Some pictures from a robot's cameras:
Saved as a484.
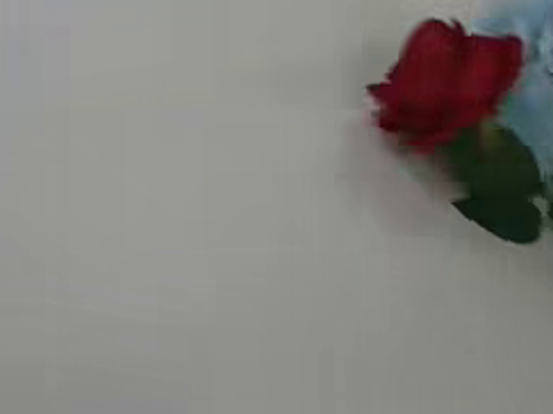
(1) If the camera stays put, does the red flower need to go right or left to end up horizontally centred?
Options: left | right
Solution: left
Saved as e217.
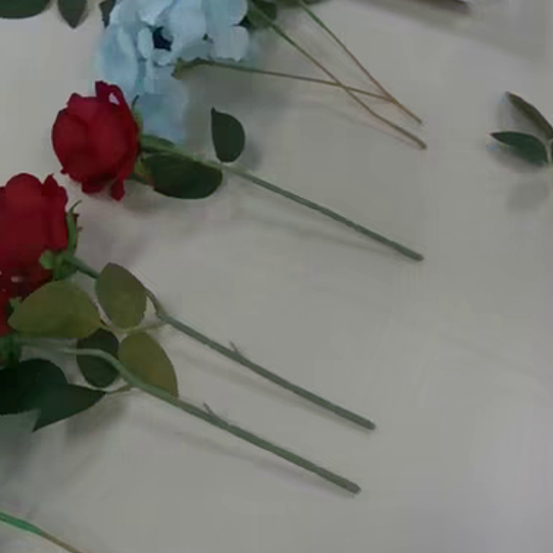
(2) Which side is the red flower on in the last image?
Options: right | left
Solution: left
